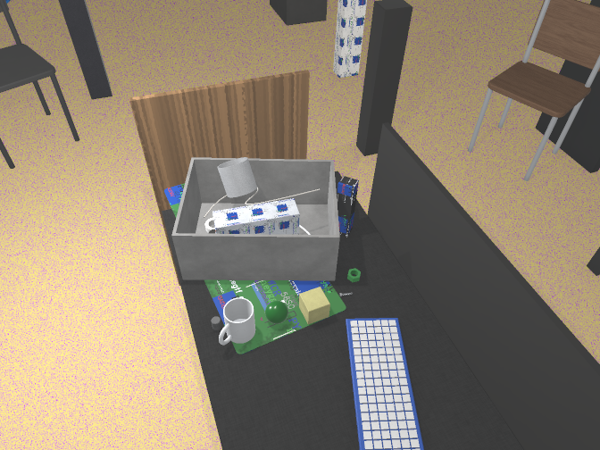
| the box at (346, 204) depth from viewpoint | 129.3 centimetres |
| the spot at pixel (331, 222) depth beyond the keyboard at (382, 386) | 24.5 centimetres |
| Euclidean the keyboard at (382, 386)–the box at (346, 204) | 48.4 centimetres |
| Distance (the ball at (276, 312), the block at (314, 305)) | 9.3 centimetres |
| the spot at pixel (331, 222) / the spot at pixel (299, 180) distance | 18.4 centimetres |
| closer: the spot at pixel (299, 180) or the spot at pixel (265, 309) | The spot at pixel (265, 309) |
